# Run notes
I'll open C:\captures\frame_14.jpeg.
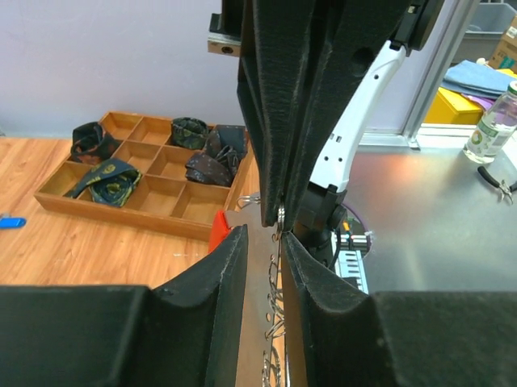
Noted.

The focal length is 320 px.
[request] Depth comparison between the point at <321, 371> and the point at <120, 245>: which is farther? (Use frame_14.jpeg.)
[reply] The point at <120, 245>
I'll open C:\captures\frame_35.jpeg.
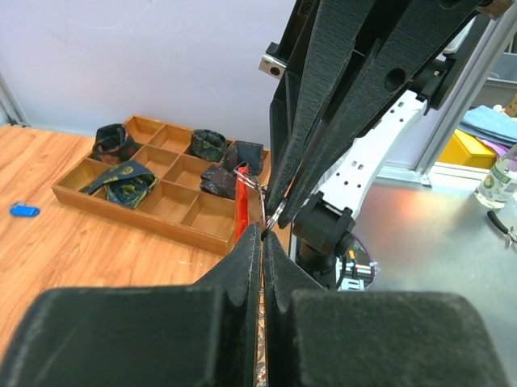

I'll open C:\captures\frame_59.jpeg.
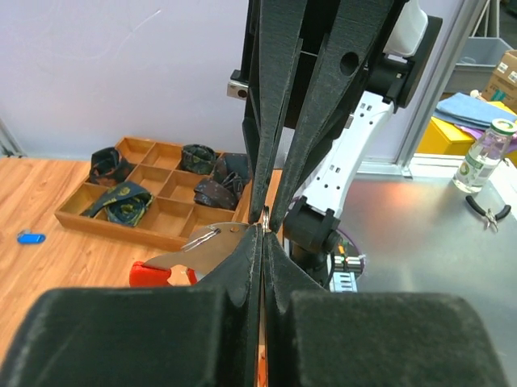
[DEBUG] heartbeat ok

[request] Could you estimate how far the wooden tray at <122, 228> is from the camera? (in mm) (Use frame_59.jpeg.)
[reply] About 583 millimeters
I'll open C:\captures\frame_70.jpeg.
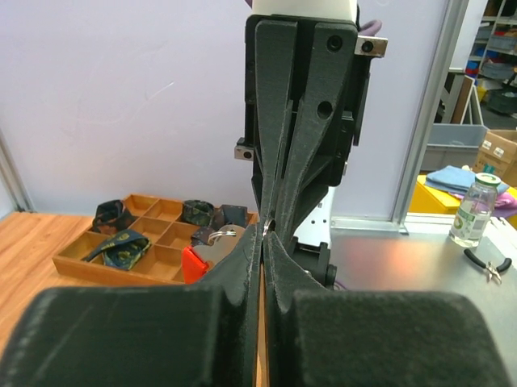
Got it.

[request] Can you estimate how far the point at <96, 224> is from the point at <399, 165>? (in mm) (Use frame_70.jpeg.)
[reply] About 710 millimeters
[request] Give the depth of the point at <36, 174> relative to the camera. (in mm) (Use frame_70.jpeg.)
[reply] About 832 millimeters
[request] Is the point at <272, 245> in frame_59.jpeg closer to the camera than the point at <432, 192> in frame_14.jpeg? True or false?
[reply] True
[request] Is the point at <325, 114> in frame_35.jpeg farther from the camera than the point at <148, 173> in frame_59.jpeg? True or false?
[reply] False
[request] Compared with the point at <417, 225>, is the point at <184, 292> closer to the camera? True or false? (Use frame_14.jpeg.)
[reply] True
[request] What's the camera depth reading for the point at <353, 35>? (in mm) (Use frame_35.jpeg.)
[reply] About 124 millimeters
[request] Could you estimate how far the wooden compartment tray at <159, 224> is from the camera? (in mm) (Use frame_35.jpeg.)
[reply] About 539 millimeters
